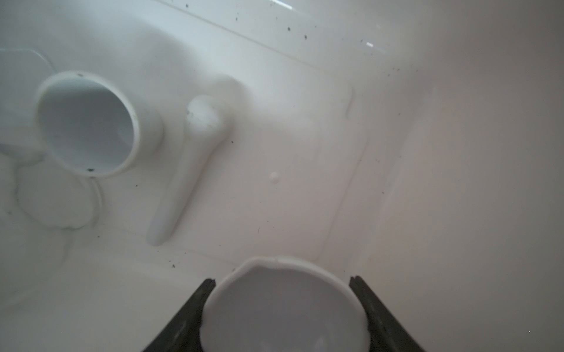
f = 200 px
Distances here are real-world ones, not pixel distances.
Question: Between the spot at (436, 281) and the spot at (175, 26), what's the distance? A rough figure will do.
Answer: Just about 0.25 metres.

Question: In this image, which is closer: the spot at (175, 26) or the spot at (436, 281)?
Answer: I'd say the spot at (175, 26).

Question: Find which of the spot at (507, 258) and the spot at (309, 132) lies farther from the camera.
Answer: I think the spot at (507, 258).

Question: Based on this photo, what's the distance between the spot at (309, 132) and the spot at (507, 258)? A rough figure will do.
Answer: roughly 0.19 metres

